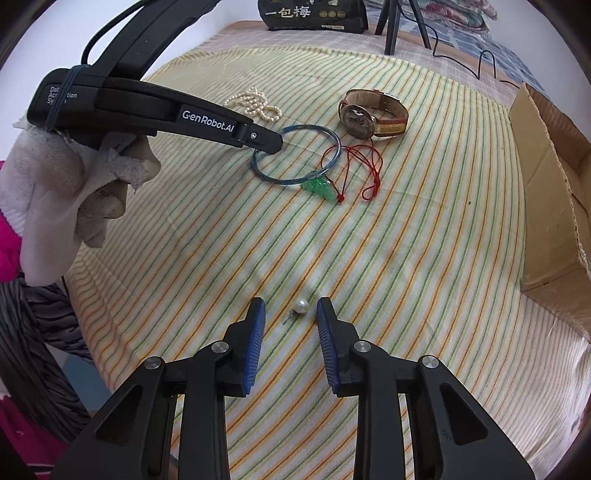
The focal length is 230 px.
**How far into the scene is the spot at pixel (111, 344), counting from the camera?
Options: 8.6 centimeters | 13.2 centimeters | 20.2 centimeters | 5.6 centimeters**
13.2 centimeters

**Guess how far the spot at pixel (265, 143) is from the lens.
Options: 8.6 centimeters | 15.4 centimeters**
15.4 centimeters

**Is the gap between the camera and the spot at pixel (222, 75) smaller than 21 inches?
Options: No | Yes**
Yes

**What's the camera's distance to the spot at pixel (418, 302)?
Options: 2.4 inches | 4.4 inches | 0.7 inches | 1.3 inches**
4.4 inches

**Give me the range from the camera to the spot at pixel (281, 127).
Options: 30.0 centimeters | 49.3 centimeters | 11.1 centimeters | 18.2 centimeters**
18.2 centimeters

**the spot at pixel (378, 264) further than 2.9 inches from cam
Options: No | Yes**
Yes

